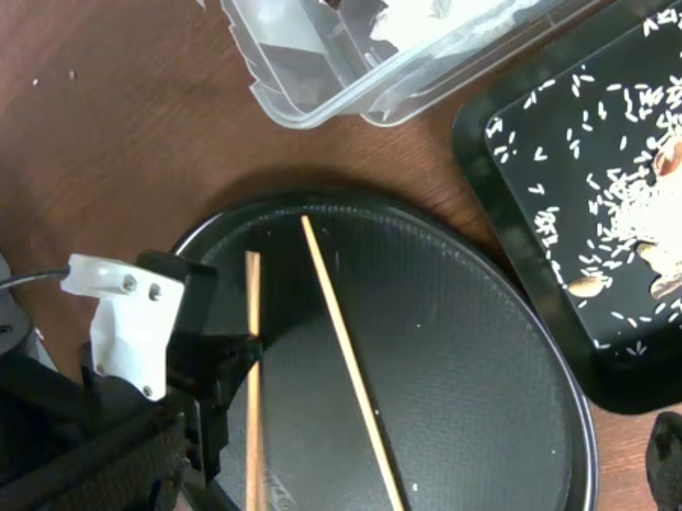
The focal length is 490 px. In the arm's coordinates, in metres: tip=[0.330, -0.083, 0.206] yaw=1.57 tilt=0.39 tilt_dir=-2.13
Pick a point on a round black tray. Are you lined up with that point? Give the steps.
Round black tray: at (480, 401)
Going straight down, the gripper lands at: (533, 239)
Gap right in the picture ~ -0.028 m
Gap up in the picture ~ -0.111 m
Picture right, in the arm's axes = (cos(yaw), sin(yaw)) = (cos(1.57), sin(1.57)) = (0.001, 1.000)
Picture up, in the arm's axes = (-sin(yaw), cos(yaw)) = (-1.000, 0.001)
Move = gap right * picture right + gap up * picture up = -0.028 * (0.001, 1.000) + (-0.111) * (-1.000, 0.001) = (0.111, -0.028) m
Goal = tip + move = (0.330, -0.083) + (0.111, -0.028) = (0.441, -0.111) m
Distance to move = sqrt(0.111**2 + (-0.028)**2) = 0.114 m
Lined up (within 0.02 m)? 0.114 >= 0.02, so no
